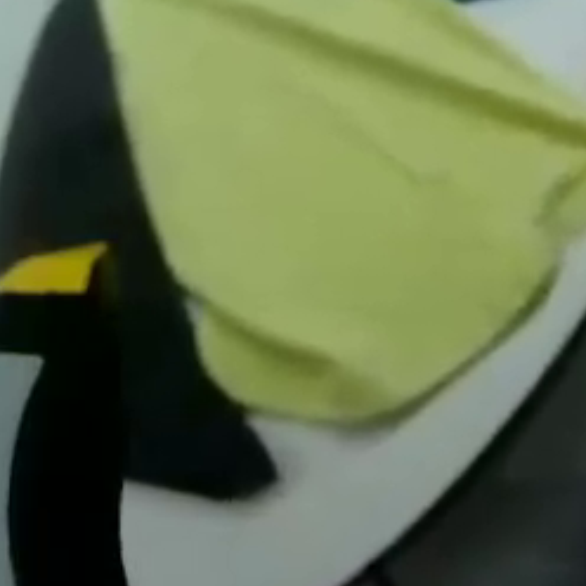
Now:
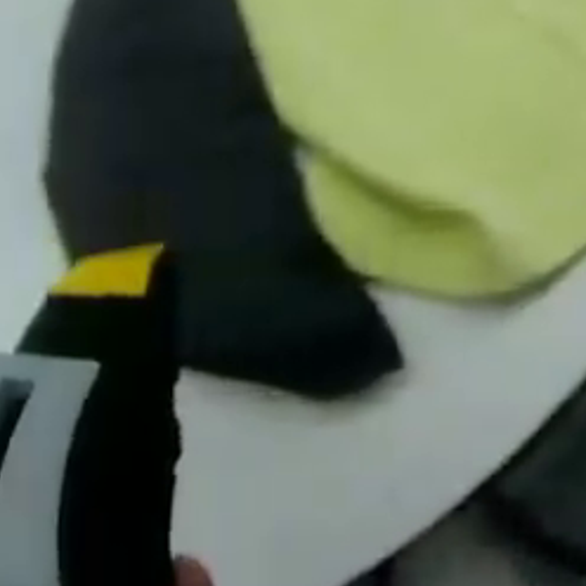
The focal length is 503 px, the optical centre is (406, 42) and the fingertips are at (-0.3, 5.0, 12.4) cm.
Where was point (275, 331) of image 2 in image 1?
[168, 446]
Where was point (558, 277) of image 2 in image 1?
[422, 405]
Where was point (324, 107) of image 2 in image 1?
[209, 263]
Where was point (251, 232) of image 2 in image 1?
[148, 367]
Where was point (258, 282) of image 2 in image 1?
[154, 406]
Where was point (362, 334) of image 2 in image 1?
[241, 449]
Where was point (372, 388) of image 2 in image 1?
[251, 495]
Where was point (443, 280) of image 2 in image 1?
[313, 407]
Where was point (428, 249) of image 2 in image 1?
[299, 383]
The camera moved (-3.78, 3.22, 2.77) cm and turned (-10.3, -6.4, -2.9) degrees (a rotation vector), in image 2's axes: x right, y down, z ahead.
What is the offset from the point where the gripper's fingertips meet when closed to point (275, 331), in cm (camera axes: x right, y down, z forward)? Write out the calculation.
Match in image 1: (168, 446)
Lens distortion: too large to triangulate
Depth by eye ≈ 12.9 cm
Right of the camera ≈ -3.9 cm
Down from the camera ≈ 8.7 cm
From the fingertips = (right, down, depth) - fingertips = (-3.9, 8.7, 12.9) - (-0.3, 5.0, 12.4) = (-3.6, 3.7, 0.5) cm
Between the fingers? no
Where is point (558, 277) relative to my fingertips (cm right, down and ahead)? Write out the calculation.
Match in image 1: (422, 405)
Lens distortion: too large to triangulate
Depth by eye ≈ 17.2 cm
Right of the camera ≈ 5.9 cm
Down from the camera ≈ 9.0 cm
From the fingertips = (right, down, depth) - fingertips = (5.9, 9.0, 17.2) - (-0.3, 5.0, 12.4) = (6.2, 4.0, 4.8) cm
Between the fingers? no
